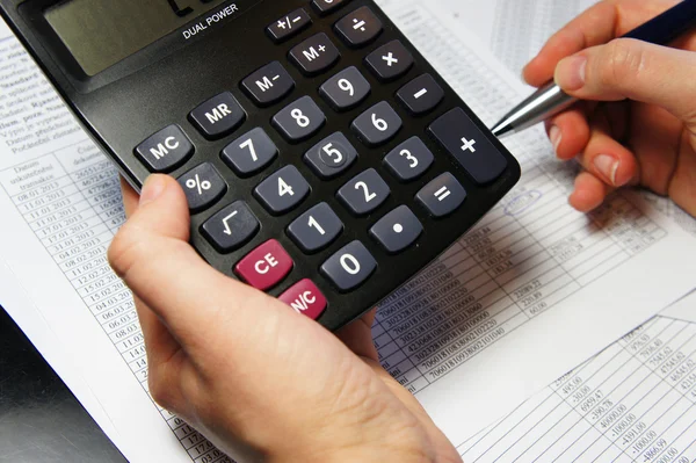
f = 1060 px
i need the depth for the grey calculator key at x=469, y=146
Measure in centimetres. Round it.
28 cm

